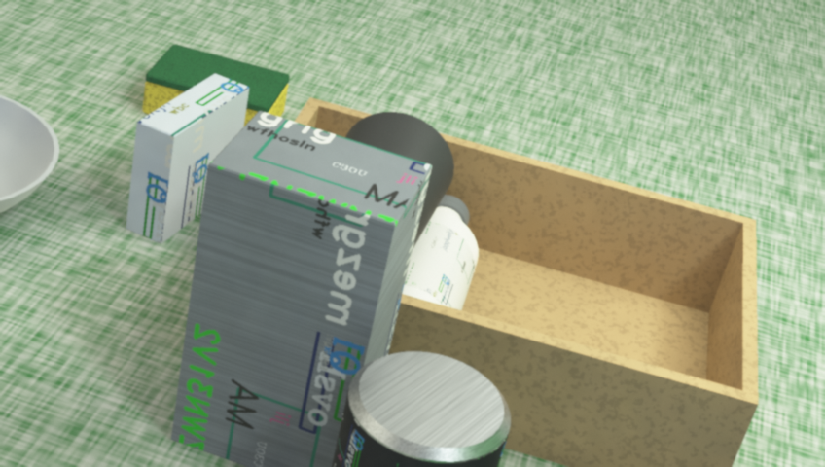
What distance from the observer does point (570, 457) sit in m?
0.766

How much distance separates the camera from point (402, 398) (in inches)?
24.19

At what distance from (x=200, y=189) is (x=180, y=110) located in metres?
0.060

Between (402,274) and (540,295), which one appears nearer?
(402,274)

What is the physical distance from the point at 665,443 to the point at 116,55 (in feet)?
1.807

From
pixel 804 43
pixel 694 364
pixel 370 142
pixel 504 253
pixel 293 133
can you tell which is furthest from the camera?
pixel 804 43

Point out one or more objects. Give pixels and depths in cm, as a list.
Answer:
- box (181, 155): 85.0 cm

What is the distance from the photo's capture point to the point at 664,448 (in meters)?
0.749

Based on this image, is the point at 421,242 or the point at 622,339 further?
the point at 622,339

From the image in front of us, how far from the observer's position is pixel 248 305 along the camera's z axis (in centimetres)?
66.8

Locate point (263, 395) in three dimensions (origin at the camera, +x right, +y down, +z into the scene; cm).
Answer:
(-7.4, 8.1, 69.2)

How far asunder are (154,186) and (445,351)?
22.6cm

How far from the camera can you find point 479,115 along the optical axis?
1111 mm

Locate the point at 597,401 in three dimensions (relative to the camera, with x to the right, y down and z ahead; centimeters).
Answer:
(9.9, 9.0, 74.3)

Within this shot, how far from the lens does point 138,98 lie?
102.5cm

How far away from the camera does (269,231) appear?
0.644 m

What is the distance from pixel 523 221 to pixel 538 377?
0.195 m

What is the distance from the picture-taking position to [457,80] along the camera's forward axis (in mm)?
1158
